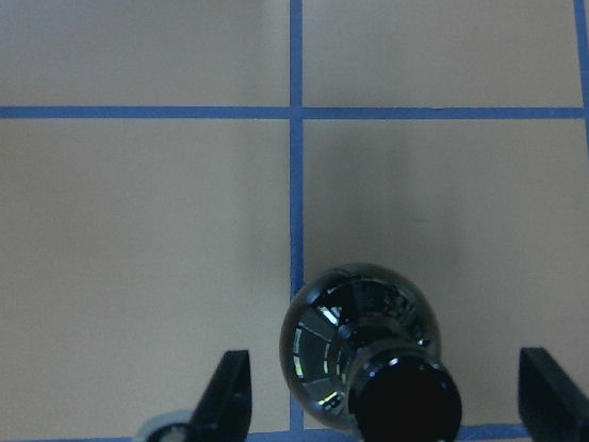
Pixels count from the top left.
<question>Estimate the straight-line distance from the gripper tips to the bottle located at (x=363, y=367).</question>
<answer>3.6 centimeters in a straight line.</answer>
